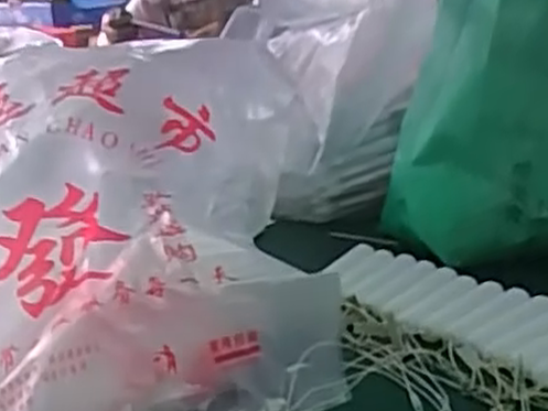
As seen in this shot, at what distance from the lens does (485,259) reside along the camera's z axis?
2.334ft

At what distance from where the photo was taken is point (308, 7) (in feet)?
2.796

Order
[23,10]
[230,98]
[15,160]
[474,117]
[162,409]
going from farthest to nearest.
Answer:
[23,10]
[474,117]
[230,98]
[15,160]
[162,409]

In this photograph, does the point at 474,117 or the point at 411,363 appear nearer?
the point at 411,363

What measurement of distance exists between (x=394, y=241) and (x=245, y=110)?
218 mm

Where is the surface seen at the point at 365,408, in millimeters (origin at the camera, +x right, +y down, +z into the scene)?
(57, 127, 527)

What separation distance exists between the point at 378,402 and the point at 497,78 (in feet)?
0.906

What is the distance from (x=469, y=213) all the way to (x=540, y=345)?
0.545 feet

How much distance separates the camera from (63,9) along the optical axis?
7.272ft

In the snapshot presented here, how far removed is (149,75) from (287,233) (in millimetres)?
300

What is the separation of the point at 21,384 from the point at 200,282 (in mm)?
120

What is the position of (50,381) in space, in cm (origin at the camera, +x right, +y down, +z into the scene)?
(-12.3, 9.7, 45.2)

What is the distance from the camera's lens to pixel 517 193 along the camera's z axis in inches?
26.68

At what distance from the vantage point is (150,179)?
1.905 ft

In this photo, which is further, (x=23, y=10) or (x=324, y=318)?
(x=23, y=10)

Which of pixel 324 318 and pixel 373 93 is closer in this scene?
pixel 324 318

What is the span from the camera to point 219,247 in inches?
20.62

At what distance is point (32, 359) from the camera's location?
45.9 cm

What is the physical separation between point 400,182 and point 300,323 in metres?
0.283

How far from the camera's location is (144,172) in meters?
0.576

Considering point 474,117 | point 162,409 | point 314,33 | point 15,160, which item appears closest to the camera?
point 162,409

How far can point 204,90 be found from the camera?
0.585 m

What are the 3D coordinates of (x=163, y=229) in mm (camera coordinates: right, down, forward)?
(-72, 16, 540)
